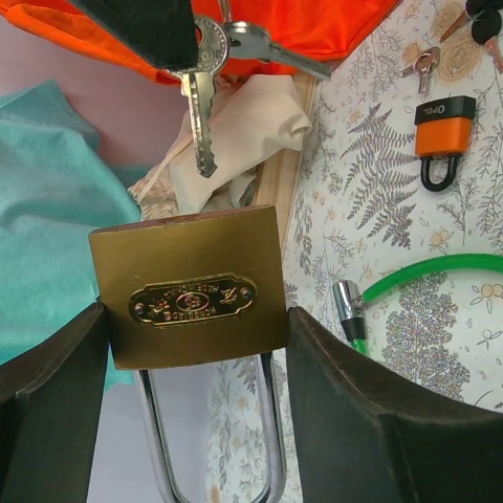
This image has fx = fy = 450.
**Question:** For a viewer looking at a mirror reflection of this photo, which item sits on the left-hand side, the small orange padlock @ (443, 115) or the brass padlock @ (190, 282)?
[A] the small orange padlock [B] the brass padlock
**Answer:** [A]

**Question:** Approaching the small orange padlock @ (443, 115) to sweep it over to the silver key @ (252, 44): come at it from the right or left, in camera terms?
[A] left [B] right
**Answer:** [B]

